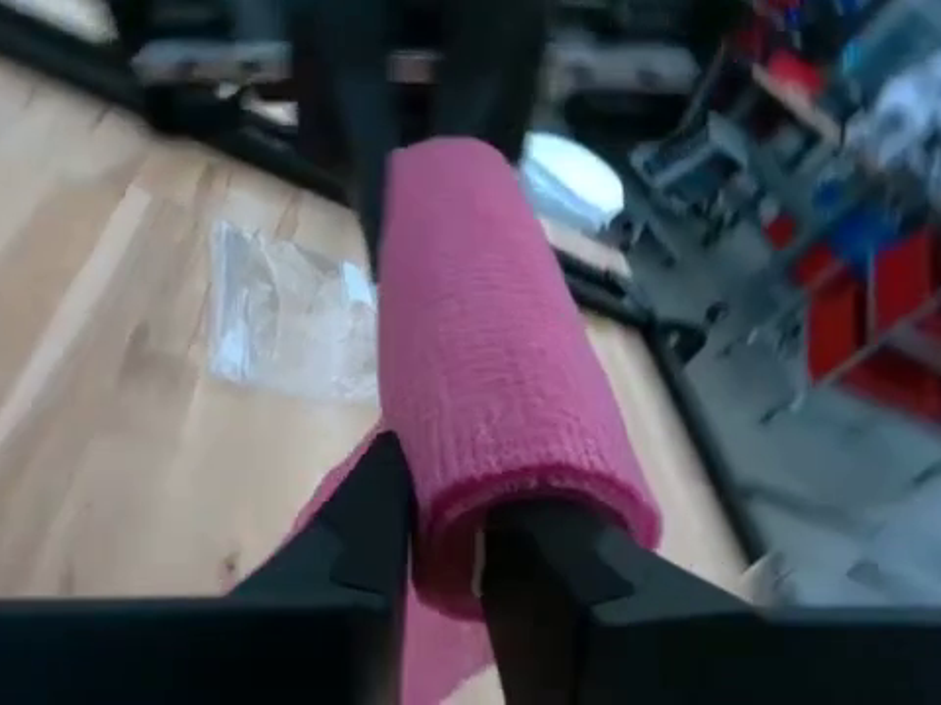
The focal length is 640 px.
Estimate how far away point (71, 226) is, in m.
0.416
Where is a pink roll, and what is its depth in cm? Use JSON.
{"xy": [504, 422], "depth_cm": 8.7}
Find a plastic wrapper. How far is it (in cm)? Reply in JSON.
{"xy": [291, 296], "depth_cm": 46.9}
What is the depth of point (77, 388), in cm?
33.6
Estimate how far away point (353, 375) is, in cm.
44.1
